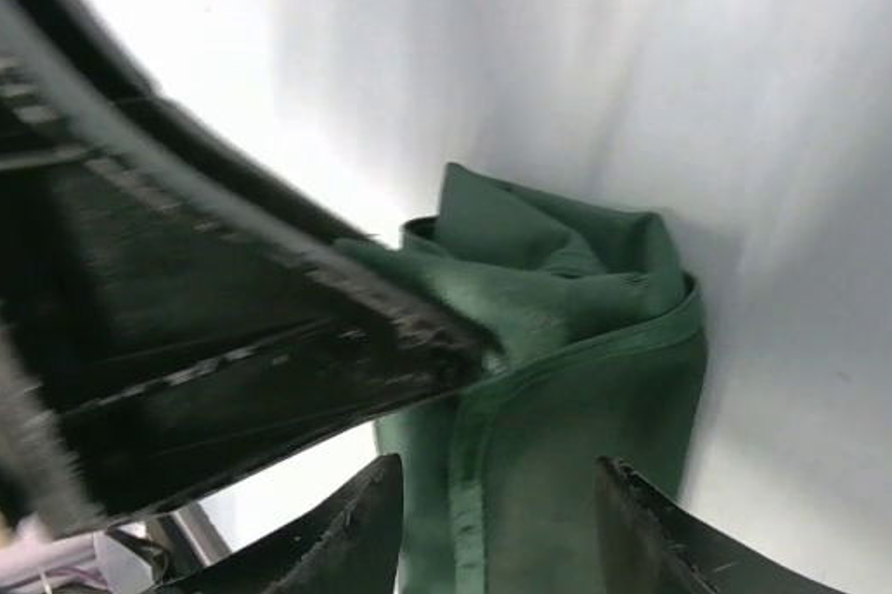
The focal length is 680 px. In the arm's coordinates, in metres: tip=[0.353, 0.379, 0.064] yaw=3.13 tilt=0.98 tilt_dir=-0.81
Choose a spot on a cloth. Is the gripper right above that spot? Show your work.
Cloth: at (530, 542)
Spot straight below the gripper: (597, 433)
Error right in the picture ~ -0.021 m
Error up in the picture ~ -0.037 m
Picture right, in the arm's axes = (cos(yaw), sin(yaw)) = (cos(3.13), sin(3.13)) = (-1.000, 0.012)
Picture up, in the arm's axes = (-sin(yaw), cos(yaw)) = (-0.012, -1.000)
Move = error right * picture right + error up * picture up = -0.021 * (-1.000, 0.012) + (-0.037) * (-0.012, -1.000) = (0.021, 0.037) m
Goal = tip + move = (0.353, 0.379) + (0.021, 0.037) = (0.374, 0.416) m
Distance to move = sqrt(0.021**2 + 0.037**2) = 0.043 m
Lined up (within 0.02 m)? 0.043 >= 0.02, so no
